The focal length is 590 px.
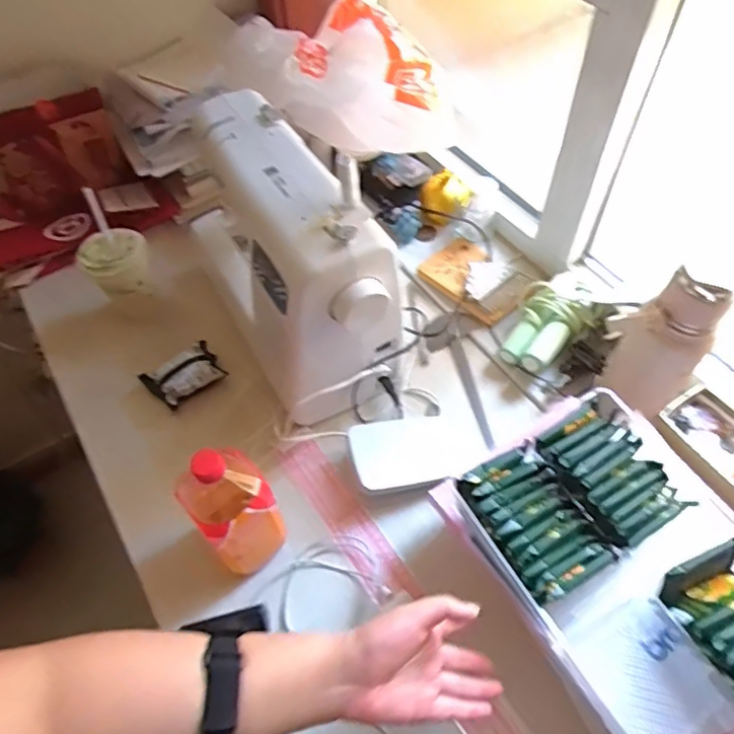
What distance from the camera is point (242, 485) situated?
23.09 inches

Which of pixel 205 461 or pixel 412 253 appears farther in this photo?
pixel 412 253

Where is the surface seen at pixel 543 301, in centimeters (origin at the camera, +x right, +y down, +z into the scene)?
(25.4, -9.4, 85.0)

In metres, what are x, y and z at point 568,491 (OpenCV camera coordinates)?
(0.195, 0.121, 0.574)

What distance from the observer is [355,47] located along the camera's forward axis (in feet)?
3.02

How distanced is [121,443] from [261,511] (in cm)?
31.5

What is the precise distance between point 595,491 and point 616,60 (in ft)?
1.57

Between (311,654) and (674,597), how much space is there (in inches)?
12.82

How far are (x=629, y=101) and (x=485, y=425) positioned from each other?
441 millimetres

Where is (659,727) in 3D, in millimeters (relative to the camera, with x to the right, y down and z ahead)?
(245, 302, 495)

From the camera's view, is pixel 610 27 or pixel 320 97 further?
pixel 320 97

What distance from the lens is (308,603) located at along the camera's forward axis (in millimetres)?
689

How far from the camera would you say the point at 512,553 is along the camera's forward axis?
1.768 ft

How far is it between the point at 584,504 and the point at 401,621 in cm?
22.2

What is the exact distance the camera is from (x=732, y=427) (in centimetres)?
78.2

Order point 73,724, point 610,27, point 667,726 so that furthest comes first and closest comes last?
point 610,27, point 667,726, point 73,724

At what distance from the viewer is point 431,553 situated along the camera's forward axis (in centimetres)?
71.9

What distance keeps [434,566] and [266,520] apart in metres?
0.22

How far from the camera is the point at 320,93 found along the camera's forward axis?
0.90 metres

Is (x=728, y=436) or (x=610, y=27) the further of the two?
(x=728, y=436)

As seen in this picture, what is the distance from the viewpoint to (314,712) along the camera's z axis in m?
0.43

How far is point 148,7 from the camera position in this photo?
1.01 metres

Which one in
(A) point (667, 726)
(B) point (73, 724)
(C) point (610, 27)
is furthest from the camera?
(C) point (610, 27)
